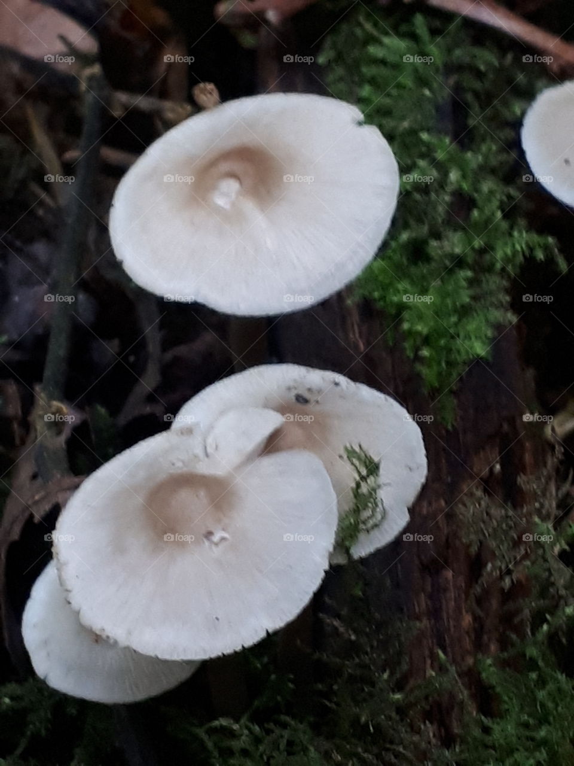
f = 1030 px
Let me know how far beyond the small green moss sprig on cap at 361,499 the twig at 67,282 sits along the viewing direction. Reply in plain English.
The front-to-back separation from the small green moss sprig on cap at 361,499 back to the twig at 67,282 is 3.5 cm.

please estimate depth for the mushroom at 256,204
Reply in plain English.
The mushroom at 256,204 sits 18.1 cm from the camera.

What's the camera depth reading for the spot at 331,48? Reply in plain English.
The range from the camera to the spot at 331,48 is 20.9 cm.

